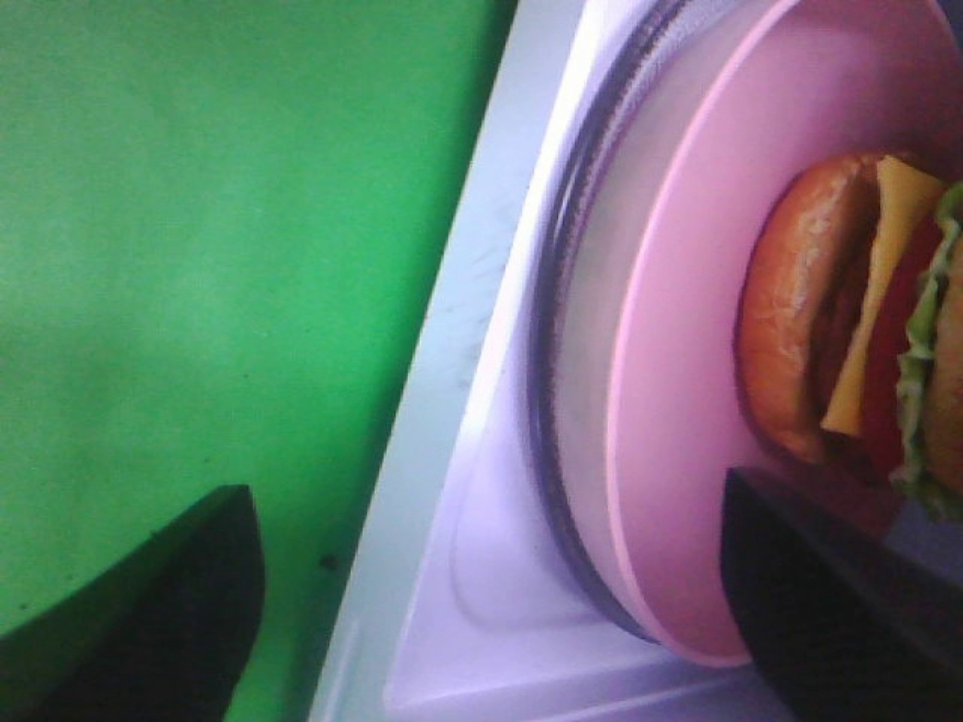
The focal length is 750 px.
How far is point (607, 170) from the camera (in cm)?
18.0
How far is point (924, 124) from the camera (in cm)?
25.4
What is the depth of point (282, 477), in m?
0.21
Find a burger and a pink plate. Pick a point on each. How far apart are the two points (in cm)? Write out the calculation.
Burger: at (850, 312), depth: about 21.3 cm
Pink plate: at (790, 83), depth: about 22.7 cm
Offset across the image: about 7.0 cm
Depth offset = 22.7 - 21.3 = 1.4 cm
Total distance = sqrt(offset across the image^2 + depth offset^2) = sqrt(7.0^2 + 1.4^2) = 7.1 cm
